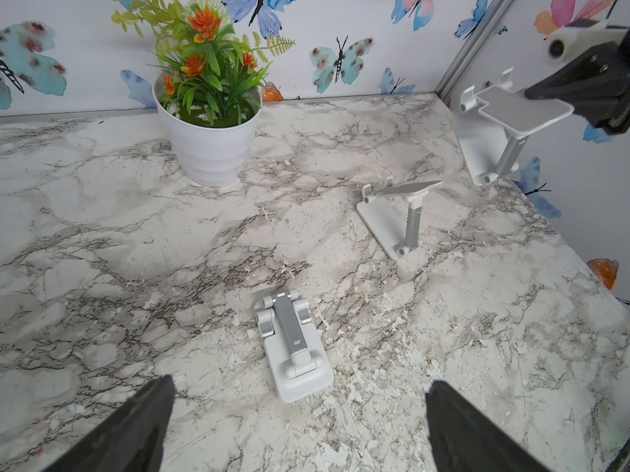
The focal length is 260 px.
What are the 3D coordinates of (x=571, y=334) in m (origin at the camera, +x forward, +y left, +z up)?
(0.469, -0.421, -0.153)

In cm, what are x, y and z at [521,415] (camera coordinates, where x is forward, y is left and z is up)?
(37.0, -27.3, -22.5)

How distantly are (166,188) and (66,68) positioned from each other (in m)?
0.216

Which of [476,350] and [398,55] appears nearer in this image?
[476,350]

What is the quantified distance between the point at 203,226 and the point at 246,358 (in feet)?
0.575

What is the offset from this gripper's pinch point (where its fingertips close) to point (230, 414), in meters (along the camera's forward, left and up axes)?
(0.174, 0.082, -0.123)

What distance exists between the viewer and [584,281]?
54.7 centimetres

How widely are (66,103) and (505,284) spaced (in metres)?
0.769

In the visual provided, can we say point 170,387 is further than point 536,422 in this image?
No

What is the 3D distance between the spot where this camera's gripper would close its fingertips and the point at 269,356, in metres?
0.212

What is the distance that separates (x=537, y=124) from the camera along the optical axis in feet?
0.963

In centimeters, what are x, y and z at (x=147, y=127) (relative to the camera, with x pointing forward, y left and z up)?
(41.4, 27.4, 16.6)

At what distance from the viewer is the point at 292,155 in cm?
48.0

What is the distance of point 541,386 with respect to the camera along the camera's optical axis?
15.82 inches

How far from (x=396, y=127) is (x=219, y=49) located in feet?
1.503

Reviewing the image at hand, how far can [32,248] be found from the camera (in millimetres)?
281

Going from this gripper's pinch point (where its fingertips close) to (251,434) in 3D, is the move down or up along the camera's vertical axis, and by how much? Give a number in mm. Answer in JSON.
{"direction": "down", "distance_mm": 140}

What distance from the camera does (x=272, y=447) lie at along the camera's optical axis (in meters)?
0.266

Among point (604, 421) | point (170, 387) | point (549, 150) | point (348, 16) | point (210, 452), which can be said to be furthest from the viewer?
point (549, 150)

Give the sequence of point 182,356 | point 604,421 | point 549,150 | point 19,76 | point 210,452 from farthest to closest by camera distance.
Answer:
point 549,150 > point 604,421 > point 19,76 > point 182,356 > point 210,452

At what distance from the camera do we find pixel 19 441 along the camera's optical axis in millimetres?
209

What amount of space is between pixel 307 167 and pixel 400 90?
435 millimetres

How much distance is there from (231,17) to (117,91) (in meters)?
0.215

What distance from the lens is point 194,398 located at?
0.264m

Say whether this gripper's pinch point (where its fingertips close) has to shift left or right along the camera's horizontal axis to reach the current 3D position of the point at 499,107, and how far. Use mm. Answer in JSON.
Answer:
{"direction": "right", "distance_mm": 211}

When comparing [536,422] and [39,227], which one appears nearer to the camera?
[39,227]

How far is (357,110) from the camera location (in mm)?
613
